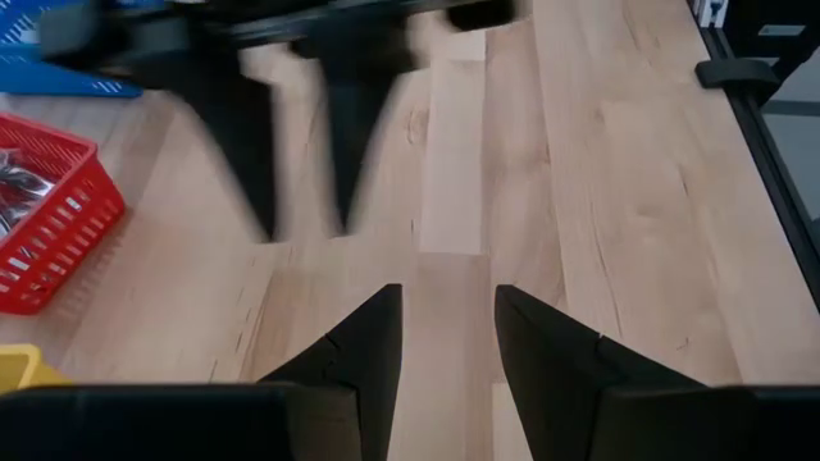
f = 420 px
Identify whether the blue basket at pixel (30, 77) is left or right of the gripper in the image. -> Left
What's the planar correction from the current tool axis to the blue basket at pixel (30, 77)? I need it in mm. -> Left: 318 millimeters; up: 62 millimeters
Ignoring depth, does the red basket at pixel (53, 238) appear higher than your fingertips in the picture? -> Yes
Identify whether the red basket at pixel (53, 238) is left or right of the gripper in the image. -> Left
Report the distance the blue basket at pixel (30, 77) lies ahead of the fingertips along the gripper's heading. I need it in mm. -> Roughly 255 millimeters
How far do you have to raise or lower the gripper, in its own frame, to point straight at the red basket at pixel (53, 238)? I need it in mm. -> Down: 30 millimeters
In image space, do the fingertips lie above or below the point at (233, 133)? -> Below
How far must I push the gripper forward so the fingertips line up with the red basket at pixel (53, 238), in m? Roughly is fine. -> Roughly 0.13 meters
